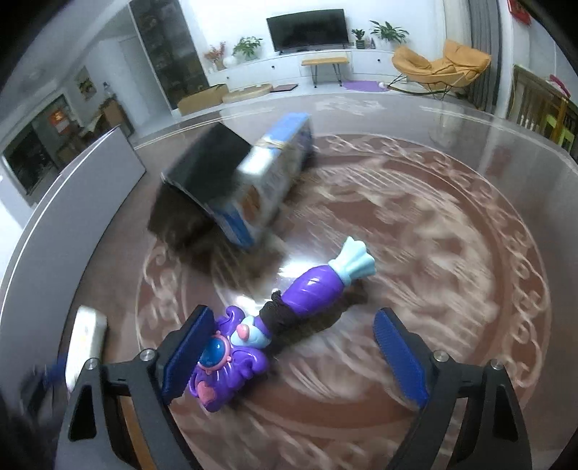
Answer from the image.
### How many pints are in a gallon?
There are 8 pints in a gallon.

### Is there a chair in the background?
Yes, there is.

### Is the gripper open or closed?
It is open.

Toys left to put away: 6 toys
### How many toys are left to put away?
There are 6 toys left to put away.

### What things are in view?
A purple and teal toy, a dark box-like object, a blue and white box, a table, a tan chair, a TV and some plants are in view.

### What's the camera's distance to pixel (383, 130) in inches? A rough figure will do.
9 inches

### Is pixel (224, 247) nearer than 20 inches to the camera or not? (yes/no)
Yes

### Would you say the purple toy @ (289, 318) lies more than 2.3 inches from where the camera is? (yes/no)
Yes

